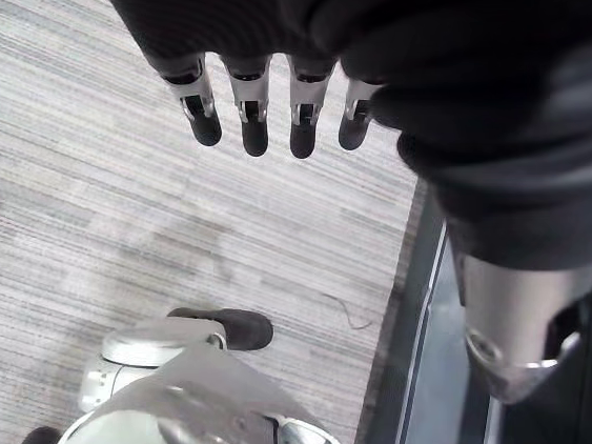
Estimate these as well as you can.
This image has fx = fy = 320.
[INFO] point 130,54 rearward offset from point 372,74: 53.5 cm
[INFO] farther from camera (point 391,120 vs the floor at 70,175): the floor at 70,175
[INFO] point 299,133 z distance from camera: 17.3 cm
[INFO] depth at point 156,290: 54.1 cm
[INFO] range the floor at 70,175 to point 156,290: 24.5 cm
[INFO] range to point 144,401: 17.4 cm
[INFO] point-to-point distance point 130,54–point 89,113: 13.9 cm
